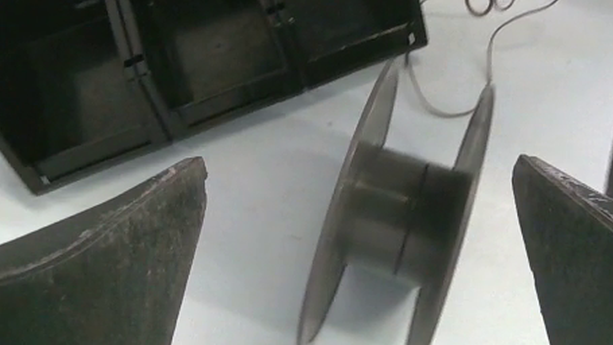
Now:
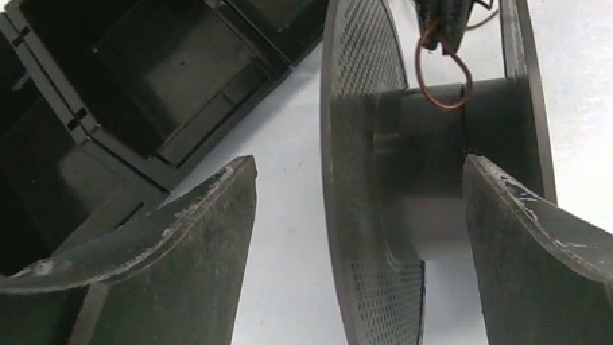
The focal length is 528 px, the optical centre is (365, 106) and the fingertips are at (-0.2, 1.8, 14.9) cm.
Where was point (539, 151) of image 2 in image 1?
[459, 230]
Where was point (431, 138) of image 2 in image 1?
[394, 189]
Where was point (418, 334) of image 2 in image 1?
[322, 319]
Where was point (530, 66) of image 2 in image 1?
[476, 166]
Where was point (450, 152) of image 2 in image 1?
[404, 204]
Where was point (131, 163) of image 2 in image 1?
[157, 110]
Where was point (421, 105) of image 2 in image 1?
[391, 163]
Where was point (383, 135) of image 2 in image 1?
[366, 176]
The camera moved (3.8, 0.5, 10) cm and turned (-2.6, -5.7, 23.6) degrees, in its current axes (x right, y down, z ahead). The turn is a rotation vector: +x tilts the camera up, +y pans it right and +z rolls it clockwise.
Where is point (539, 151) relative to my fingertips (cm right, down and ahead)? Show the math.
Match in image 1: (459, 230)
Lens distortion: small, but the shift is too small to rely on once the turn is undone
Estimated depth ≈ 15.0 cm
Right of the camera = (x - centre x) · depth / focal length = (539 - 365) · 15.0 / 528 = 4.9 cm
Down from the camera = (y - centre y) · depth / focal length = (151 - 106) · 15.0 / 528 = 1.3 cm
Offset = (right, down, depth) - fingertips = (4.9, 1.3, 15.0) - (-0.2, 1.8, 14.9) = (5.1, -0.5, 0.1) cm
Would the fingertips close on that exact spot? no
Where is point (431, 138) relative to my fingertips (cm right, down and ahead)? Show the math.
Match in image 1: (394, 189)
Lens distortion: small
Corrected for the turn = (394, 189) rotated by (2.6, 5.7, -23.6) degrees = (472, 137)
Parallax in x = 472 - 431 = 41 px
Pixels from centre = 472 - 365 = 107 px
Depth = (focal length · move right - pixels from centre · move ahead) / parallax = (528 · 3.8 - 107 · 10) / 41 = (2006.4 - 1070) / 41 = 936.4 / 41 = 22.8 cm
Right of the camera = (x - centre x) · depth / focal length = (431 - 365) · 22.8 / 528 = 2.9 cm
Down from the camera = (y - centre y) · depth / focal length = (138 - 106) · 22.8 / 528 = 1.4 cm
Offset = (right, down, depth) - fingertips = (2.9, 1.4, 22.8) - (-0.2, 1.8, 14.9) = (3.1, -0.4, 7.9) cm
Would the fingertips close on that exact spot? no
